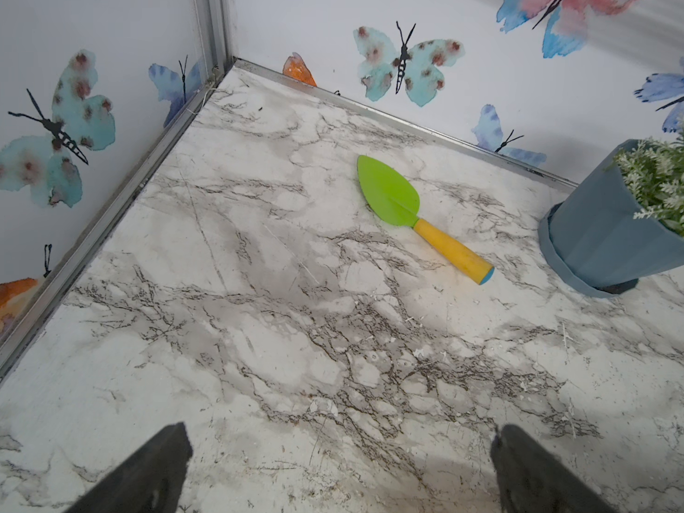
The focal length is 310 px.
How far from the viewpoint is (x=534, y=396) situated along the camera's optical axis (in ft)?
1.093

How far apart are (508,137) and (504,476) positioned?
20.80 inches

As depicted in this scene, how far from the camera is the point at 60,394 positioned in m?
0.250

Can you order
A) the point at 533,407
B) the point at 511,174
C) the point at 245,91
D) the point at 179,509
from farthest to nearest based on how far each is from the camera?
the point at 511,174, the point at 245,91, the point at 533,407, the point at 179,509

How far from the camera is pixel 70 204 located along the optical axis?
33.2 centimetres

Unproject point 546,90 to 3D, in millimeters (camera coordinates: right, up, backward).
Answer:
(283, 215, -442)

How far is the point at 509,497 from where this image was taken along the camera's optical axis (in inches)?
3.32

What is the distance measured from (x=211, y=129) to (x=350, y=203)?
0.666ft

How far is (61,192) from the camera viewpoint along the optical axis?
0.318 metres

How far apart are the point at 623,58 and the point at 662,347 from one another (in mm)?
339

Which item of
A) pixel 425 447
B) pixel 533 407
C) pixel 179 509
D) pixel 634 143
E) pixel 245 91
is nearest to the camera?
pixel 179 509

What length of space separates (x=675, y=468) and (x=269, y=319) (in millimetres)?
443

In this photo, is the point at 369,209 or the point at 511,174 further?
the point at 511,174

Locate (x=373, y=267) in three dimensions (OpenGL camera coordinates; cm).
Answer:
(3.7, -1.2, -36.3)

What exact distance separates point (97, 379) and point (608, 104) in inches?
26.32

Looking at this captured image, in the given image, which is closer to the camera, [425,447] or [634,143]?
[425,447]

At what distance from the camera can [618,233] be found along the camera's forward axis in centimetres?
33.0

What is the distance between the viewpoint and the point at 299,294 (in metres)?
0.330

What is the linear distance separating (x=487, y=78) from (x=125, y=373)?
0.544 m

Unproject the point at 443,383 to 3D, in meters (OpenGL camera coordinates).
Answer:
(0.103, -0.121, -0.320)

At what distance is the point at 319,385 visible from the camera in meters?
0.294

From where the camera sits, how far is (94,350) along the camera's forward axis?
10.57 inches

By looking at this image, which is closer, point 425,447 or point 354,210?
point 425,447
